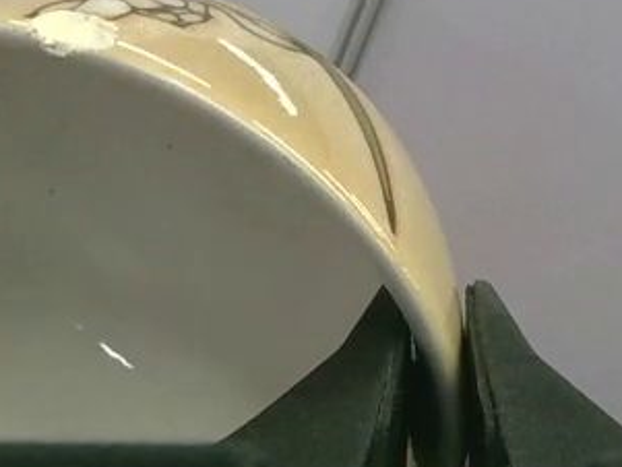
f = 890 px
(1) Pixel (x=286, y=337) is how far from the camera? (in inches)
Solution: ~7.1 inches.
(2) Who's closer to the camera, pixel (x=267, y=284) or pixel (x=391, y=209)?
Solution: Pixel (x=391, y=209).
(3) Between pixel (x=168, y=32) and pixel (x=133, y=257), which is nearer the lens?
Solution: Pixel (x=168, y=32).
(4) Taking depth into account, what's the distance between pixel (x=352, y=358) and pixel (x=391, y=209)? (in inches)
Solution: ~0.9 inches.
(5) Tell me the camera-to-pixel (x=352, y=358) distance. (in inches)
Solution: ~4.1 inches.
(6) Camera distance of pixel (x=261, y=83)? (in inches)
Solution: ~4.7 inches.
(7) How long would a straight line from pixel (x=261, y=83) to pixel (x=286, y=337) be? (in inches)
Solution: ~2.8 inches.
